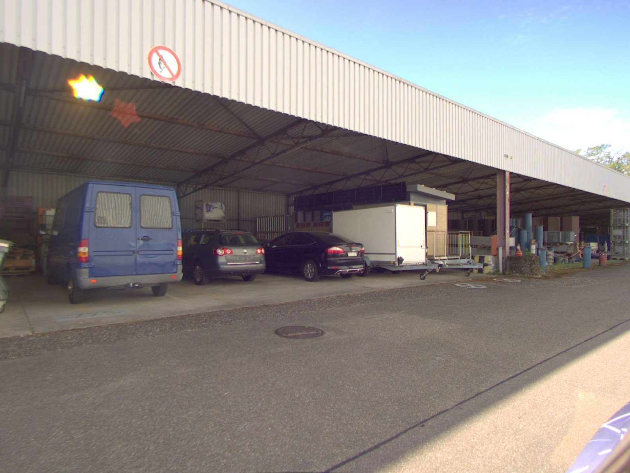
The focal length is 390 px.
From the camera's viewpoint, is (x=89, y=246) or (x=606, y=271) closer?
(x=89, y=246)

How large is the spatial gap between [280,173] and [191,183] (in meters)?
5.11

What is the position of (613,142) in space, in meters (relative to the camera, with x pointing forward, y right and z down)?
(63.15, 46.93, -14.21)

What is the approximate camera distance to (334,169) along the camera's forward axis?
2094 centimetres

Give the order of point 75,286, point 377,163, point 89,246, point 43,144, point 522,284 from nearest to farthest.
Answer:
point 89,246 → point 75,286 → point 522,284 → point 43,144 → point 377,163

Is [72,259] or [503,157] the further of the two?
[503,157]

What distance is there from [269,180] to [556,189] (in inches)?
959

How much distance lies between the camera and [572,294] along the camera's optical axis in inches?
396

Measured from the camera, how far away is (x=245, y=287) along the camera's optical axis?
32.9ft

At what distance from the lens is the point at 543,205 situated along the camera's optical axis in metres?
42.5

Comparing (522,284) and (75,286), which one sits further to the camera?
(522,284)

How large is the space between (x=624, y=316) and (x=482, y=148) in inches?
307

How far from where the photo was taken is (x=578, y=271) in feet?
54.2

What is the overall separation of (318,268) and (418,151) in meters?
9.69

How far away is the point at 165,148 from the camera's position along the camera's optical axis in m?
15.1

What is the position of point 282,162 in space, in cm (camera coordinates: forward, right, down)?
(1874, -156, -343)

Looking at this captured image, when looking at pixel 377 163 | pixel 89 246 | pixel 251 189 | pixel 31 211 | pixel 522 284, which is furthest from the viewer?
pixel 251 189

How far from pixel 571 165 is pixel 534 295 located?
13.0 metres

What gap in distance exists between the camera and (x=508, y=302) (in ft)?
28.2

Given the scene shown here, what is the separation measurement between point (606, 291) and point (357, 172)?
41.9ft

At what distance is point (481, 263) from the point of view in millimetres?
13738

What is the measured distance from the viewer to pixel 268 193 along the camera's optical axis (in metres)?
25.1

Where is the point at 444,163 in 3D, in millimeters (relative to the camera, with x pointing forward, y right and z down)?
(21050, 6893, -3752)
